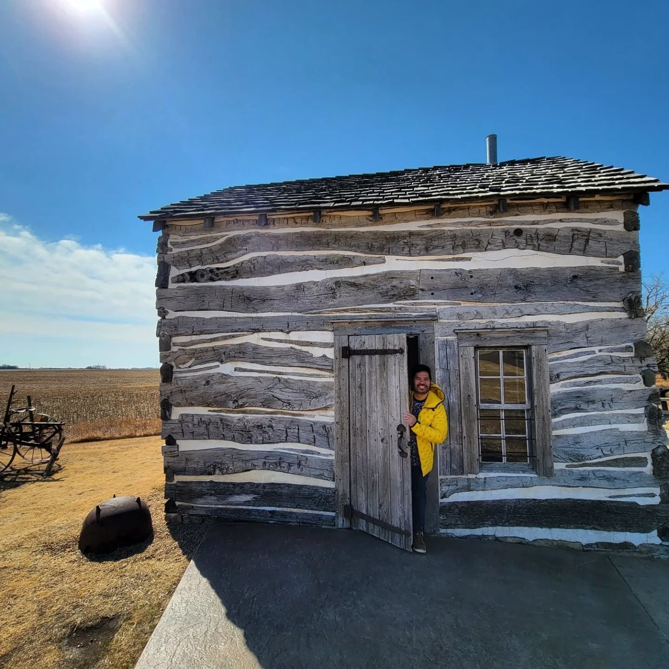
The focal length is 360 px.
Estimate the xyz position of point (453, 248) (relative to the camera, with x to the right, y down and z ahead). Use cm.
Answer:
(155, -112, 464)

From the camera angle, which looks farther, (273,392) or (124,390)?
(124,390)

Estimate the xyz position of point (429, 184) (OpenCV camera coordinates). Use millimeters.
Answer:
(1477, -2325, 5520)

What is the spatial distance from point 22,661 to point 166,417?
265 centimetres

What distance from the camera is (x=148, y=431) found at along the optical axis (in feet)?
42.1

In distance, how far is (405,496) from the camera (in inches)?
164

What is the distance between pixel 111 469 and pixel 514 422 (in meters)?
8.61

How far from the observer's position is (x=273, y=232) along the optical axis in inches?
198

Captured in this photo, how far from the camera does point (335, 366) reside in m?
4.72

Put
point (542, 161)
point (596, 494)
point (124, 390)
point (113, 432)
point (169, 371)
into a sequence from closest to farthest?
point (596, 494), point (169, 371), point (542, 161), point (113, 432), point (124, 390)

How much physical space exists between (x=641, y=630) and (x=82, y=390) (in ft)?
118

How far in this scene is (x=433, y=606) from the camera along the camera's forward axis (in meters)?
3.23

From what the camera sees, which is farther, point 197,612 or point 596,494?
point 596,494

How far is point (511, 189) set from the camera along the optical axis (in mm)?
4570

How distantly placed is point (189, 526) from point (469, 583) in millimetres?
3621

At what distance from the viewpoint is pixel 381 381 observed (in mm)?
4449

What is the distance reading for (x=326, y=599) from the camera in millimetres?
3330

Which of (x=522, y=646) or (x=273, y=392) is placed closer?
(x=522, y=646)

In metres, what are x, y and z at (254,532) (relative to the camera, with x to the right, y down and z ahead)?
(-1.03, 2.55, 4.61)

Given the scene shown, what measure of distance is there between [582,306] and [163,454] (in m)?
5.84

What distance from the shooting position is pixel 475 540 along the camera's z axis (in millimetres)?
4352

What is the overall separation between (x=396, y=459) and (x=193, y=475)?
285 cm

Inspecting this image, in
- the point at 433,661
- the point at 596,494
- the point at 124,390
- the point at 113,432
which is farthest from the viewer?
the point at 124,390
